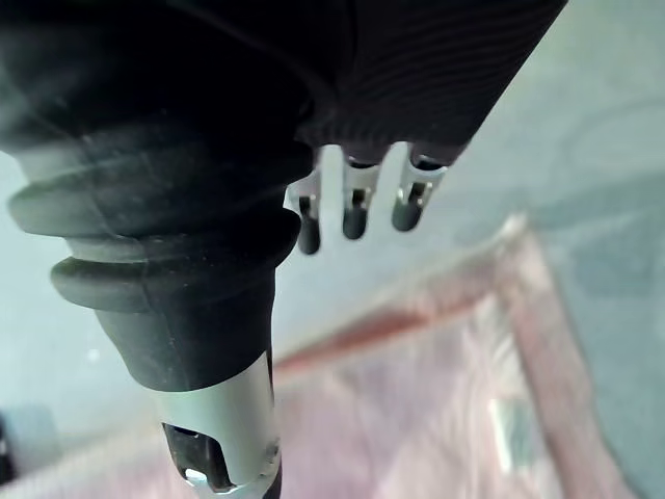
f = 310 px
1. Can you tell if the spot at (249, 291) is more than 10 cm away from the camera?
No
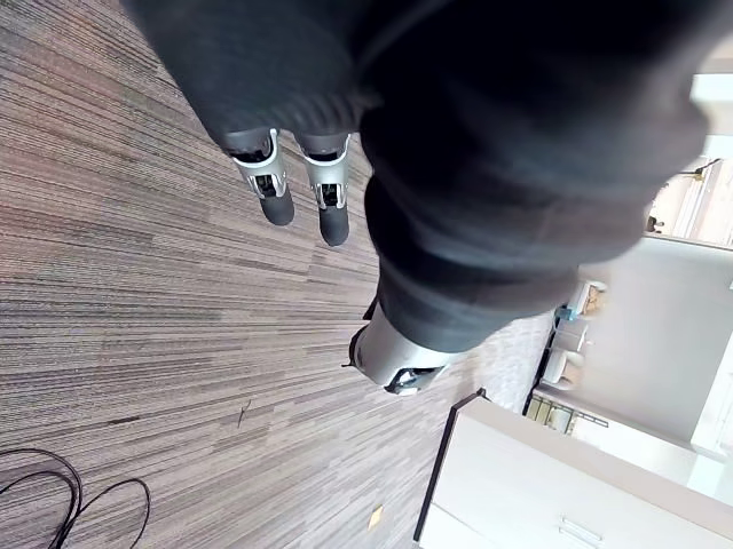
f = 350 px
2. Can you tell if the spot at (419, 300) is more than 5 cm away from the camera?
Yes
